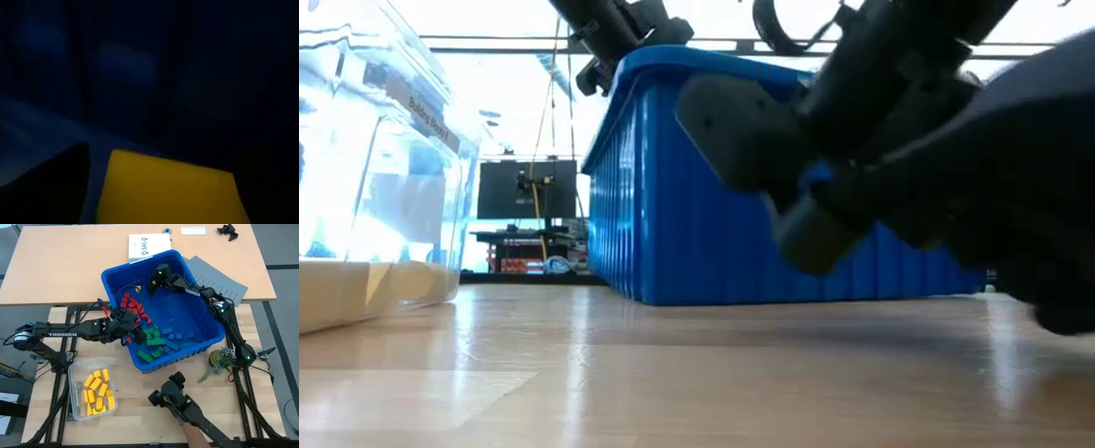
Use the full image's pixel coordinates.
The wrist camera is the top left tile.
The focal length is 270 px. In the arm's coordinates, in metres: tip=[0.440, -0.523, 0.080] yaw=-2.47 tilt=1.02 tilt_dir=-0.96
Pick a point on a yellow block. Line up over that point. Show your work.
Yellow block: at (171, 201)
Spot straight below the gripper: (162, 155)
Error right in the picture ≈ 0.003 m
Error up in the picture ≈ -0.017 m
Picture right, in the arm's axes = (cos(yaw), sin(yaw)) = (cos(-2.47), sin(-2.47)) = (-0.783, -0.622)
Picture up, in the arm's axes = (-sin(yaw), cos(yaw)) = (0.622, -0.783)
Move = error right · picture right + error up · picture up = 0.003 · (-0.783, -0.622) + (-0.017) · (0.622, -0.783) = (-0.013, 0.011) m
New position = tip + move = (0.440, -0.523) + (-0.013, 0.011) = (0.427, -0.512) m
Length of the move = √((-0.013)² + 0.011²) = 0.017 m
Lined up before the move (within 0.02 m)? 0.017 < 0.02, so yes
